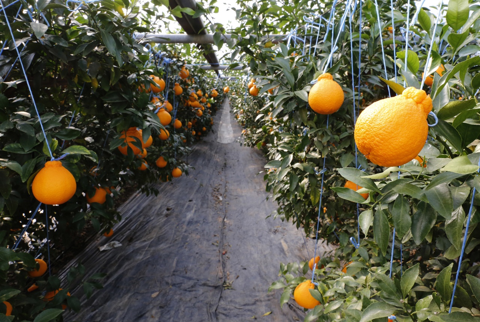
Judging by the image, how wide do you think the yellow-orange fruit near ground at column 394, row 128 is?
0.085 m.

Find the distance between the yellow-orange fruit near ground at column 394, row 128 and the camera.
0.366 m.

